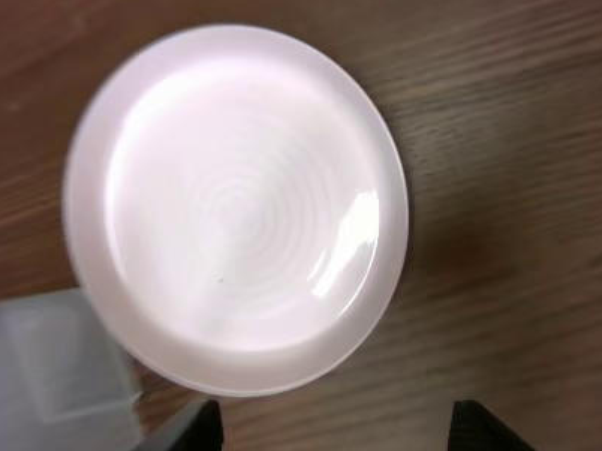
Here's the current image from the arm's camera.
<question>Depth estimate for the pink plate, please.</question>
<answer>Approximately 26.3 cm</answer>
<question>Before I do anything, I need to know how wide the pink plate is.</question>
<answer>Approximately 19.1 cm</answer>
